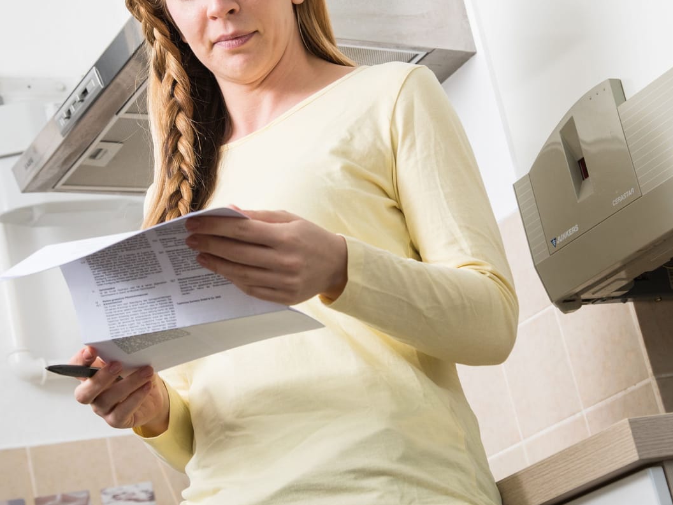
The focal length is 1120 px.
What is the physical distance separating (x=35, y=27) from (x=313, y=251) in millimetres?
2515

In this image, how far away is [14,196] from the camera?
2858 millimetres

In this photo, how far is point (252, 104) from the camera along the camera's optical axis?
133 centimetres

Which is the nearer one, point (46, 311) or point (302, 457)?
point (302, 457)

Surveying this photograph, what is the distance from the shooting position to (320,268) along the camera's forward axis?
939 millimetres

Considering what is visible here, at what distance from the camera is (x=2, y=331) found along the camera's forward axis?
2.86 metres

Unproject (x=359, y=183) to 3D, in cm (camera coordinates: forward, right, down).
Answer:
(116, 2, -7)

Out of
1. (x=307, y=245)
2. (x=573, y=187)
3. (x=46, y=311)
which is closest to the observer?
(x=307, y=245)

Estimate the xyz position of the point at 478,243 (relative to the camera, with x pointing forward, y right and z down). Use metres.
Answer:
(1.12, 0.14, -0.01)

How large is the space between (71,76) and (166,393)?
2149 millimetres

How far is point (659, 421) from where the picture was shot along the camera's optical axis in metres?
1.01

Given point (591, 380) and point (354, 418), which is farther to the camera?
point (591, 380)

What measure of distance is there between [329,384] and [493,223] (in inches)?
10.0

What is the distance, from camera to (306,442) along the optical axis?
104 cm

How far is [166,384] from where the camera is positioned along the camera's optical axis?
1245 mm

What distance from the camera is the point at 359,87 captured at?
1.23 metres

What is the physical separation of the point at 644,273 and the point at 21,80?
2.10 metres

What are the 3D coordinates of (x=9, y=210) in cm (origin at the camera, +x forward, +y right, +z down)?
(285, -82, -11)

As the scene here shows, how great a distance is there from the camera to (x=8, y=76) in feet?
10.2

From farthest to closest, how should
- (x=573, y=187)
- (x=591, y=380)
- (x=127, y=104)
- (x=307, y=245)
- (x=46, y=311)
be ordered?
(x=46, y=311) > (x=127, y=104) > (x=591, y=380) > (x=573, y=187) > (x=307, y=245)

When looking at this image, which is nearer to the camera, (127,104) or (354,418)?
(354,418)

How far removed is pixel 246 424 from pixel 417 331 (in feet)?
0.66

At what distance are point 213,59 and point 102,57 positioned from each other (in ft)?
2.79
